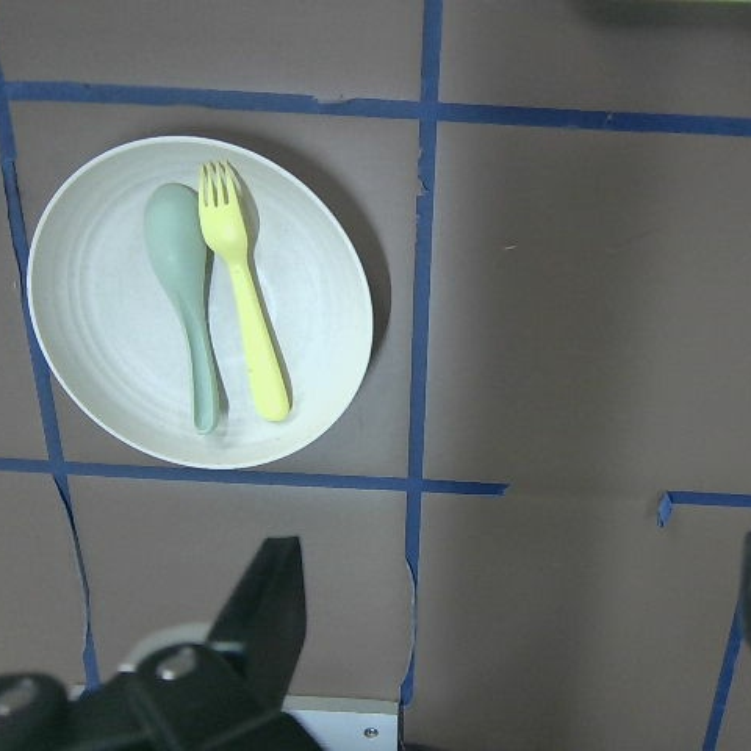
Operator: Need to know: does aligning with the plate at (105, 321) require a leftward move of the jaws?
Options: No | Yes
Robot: Yes
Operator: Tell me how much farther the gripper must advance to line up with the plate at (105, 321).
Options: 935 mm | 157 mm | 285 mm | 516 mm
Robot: 285 mm
